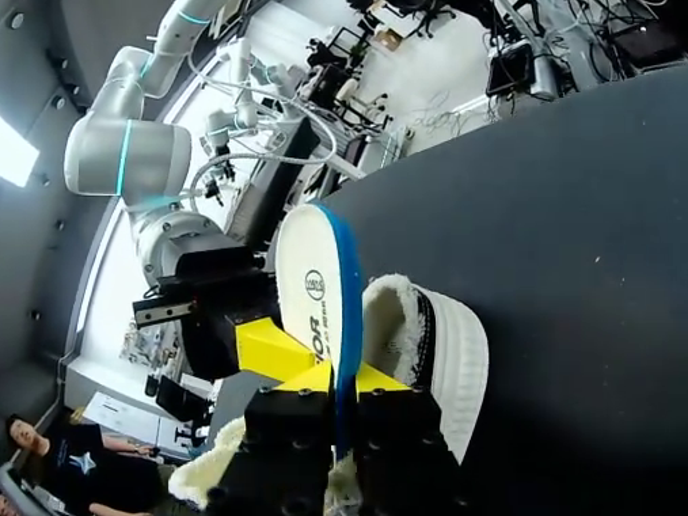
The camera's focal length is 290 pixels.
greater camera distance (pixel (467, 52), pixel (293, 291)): pixel (467, 52)
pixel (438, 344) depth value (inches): 4.4
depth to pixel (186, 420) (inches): 95.9
